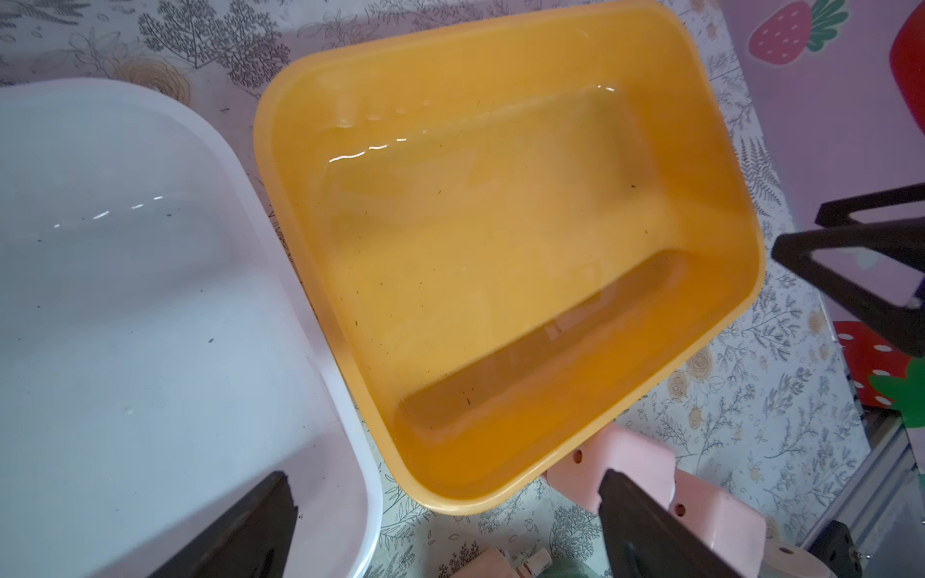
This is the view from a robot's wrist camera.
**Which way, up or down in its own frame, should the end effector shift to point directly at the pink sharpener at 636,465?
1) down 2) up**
1) down

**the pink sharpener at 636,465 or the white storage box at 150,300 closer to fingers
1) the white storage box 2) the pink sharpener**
2) the pink sharpener

